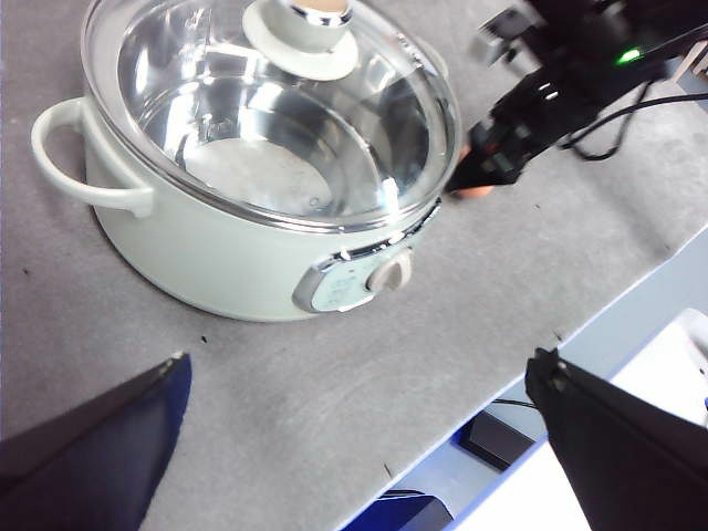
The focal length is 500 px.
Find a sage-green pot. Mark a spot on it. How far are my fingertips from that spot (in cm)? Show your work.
Where the fingertips would meet: at (361, 367), depth ~ 13.3 cm
Sage-green pot: at (199, 254), depth ~ 28.8 cm
Ahead = object depth - fingertip depth = 28.8 - 13.3 = 15.5 cm
Right of the fingertips ~ -9.3 cm
Down from the fingertips ~ -3.3 cm
Total distance = sqrt(ahead**2 + right**2 + down**2) = sqrt(15.5**2 + (-9.3)**2 + (-3.3)**2) = 18.4 cm
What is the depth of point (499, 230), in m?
0.526
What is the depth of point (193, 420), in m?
0.325
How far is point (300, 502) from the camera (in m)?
0.323
